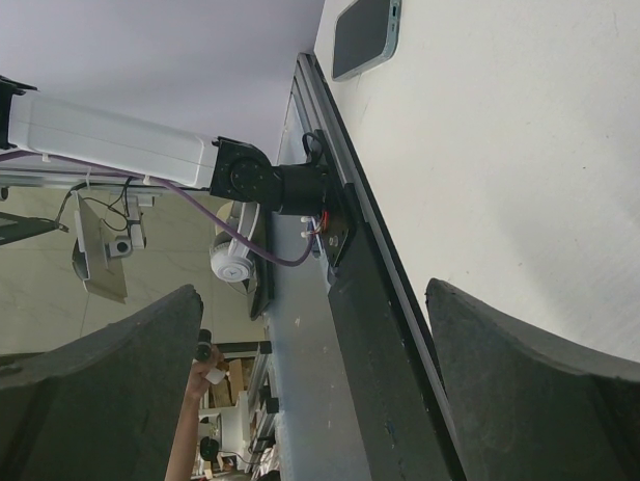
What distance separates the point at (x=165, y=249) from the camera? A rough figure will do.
That's 317 centimetres.
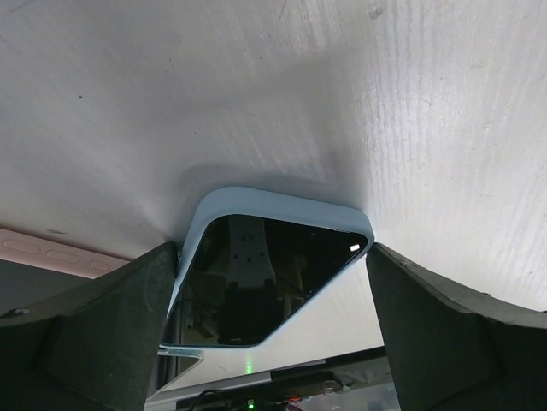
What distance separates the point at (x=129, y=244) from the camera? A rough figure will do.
That's 14 centimetres.
